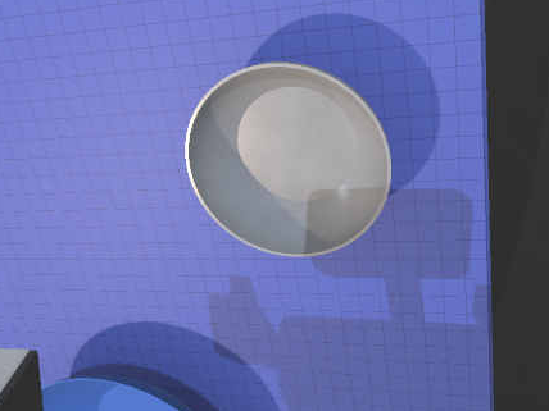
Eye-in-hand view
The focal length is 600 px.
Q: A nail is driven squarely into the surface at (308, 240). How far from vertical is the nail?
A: Approximately 66°.
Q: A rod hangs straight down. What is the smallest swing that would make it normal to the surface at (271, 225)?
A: Approximately 55°.
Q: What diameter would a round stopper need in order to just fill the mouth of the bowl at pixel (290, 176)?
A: Approximately 8.9 cm.
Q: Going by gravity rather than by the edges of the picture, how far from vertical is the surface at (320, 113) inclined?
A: Approximately 90°.
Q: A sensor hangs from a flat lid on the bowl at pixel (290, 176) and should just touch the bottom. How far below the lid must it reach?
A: Approximately 2.4 cm.
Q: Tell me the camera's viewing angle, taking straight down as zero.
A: Approximately 32°.
